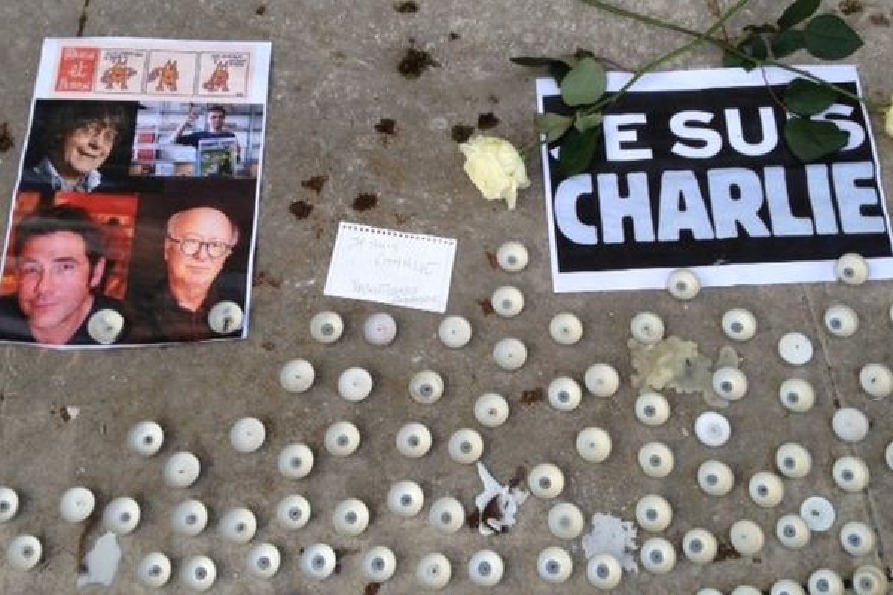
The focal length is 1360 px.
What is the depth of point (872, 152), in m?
1.489
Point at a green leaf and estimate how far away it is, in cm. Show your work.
Pixel: (831, 37)
Edge pixels: (804, 31), (861, 45)
Apparent size = sqrt((861 - 804)^2 + (45 - 31)^2) = 59 px
True size ≈ 6.3 cm
Distance = focal length * true size / apparent size = 1360 * 6.3 / 59 = 145.2 cm
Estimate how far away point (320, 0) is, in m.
1.564
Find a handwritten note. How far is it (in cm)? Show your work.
Pixel: (392, 267)
Edge pixels: (332, 259), (451, 275)
Apparent size = sqrt((451 - 332)^2 + (275 - 259)^2) = 120 px
True size ≈ 13.0 cm
Distance = focal length * true size / apparent size = 1360 * 13.0 / 120 = 147.3 cm
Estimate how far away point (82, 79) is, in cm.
153.4
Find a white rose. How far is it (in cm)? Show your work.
Pixel: (494, 168)
Edge pixels: (471, 140), (517, 200)
Apparent size = sqrt((517 - 471)^2 + (200 - 140)^2) = 76 px
True size ≈ 8.0 cm
Distance = focal length * true size / apparent size = 1360 * 8.0 / 76 = 143.2 cm
